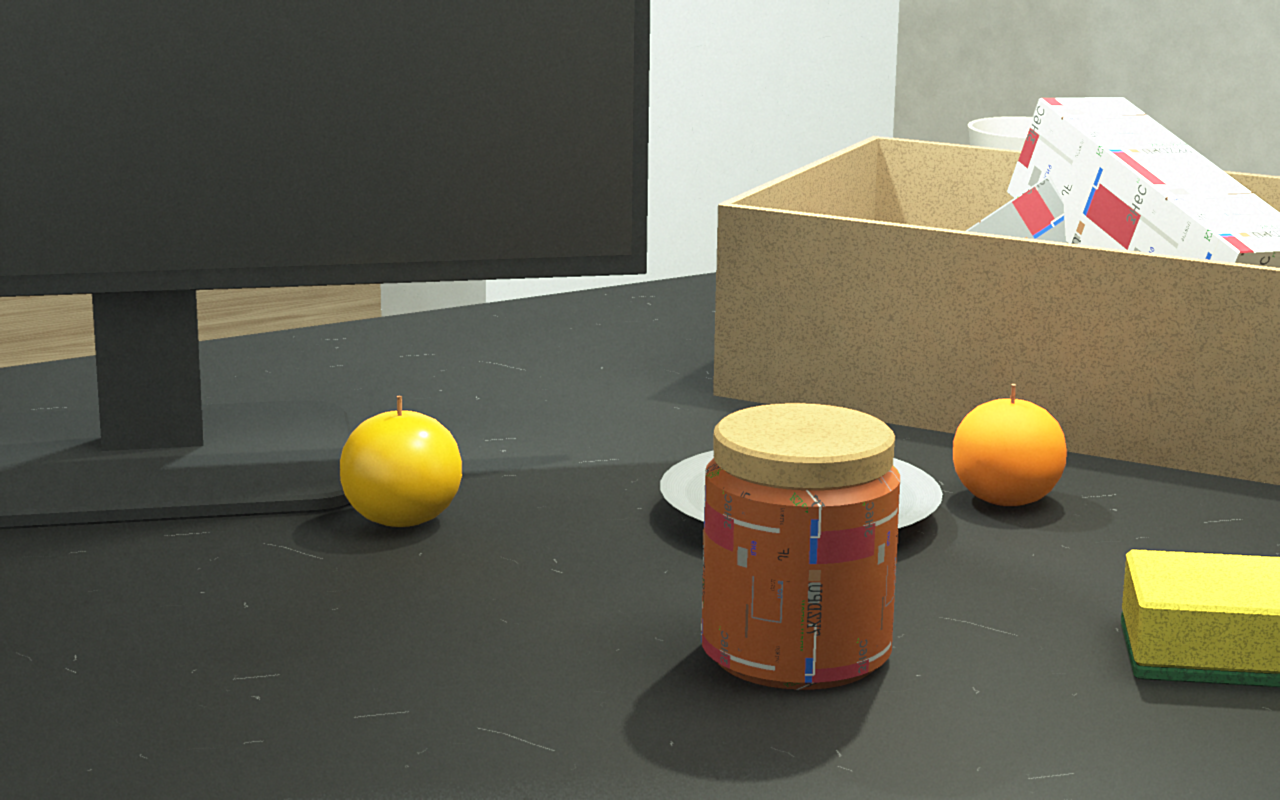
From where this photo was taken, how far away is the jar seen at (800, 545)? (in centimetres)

That's 91.7 cm.

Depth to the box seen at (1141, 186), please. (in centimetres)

128.6 cm, roughly.

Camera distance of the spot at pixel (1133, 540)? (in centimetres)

It's roughly 112.0 cm from the lens.

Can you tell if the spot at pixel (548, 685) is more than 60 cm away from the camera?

yes

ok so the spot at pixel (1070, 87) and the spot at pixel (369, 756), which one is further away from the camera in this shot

The spot at pixel (1070, 87) lies farther out.

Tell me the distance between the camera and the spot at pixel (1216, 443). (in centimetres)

I'd estimate 121.5 cm.

